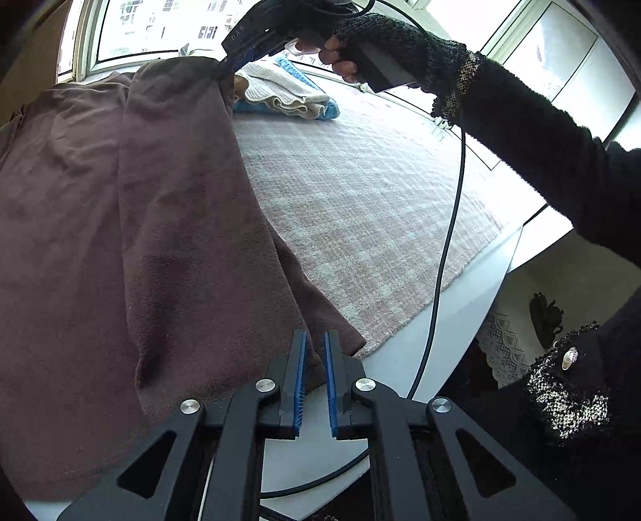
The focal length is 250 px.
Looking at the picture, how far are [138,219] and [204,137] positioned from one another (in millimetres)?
94

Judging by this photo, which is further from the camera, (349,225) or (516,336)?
(516,336)

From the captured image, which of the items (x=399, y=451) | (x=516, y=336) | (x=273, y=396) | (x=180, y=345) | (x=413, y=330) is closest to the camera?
(x=399, y=451)

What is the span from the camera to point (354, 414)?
6.7cm

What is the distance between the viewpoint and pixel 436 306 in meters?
0.240

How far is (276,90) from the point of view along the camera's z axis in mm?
325

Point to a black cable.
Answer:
[446, 241]

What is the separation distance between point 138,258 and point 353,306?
0.537ft

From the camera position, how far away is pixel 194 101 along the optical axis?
0.629 ft

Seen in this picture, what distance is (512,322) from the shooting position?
58.4 centimetres

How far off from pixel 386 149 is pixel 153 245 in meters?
0.467

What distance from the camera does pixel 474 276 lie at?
1.085ft

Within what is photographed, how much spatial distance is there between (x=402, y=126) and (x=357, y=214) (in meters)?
0.611

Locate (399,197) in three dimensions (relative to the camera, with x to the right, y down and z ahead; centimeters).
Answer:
(12.8, -11.1, 34.7)

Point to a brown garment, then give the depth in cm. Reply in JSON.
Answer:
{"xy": [140, 240], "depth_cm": 13.2}

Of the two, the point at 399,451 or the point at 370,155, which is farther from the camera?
the point at 370,155

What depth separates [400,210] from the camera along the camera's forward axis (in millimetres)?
325

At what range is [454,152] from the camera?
0.852 m

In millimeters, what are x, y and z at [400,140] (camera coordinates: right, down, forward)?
(219, -337, 542)

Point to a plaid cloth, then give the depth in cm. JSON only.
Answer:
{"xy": [360, 200], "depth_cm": 29.1}
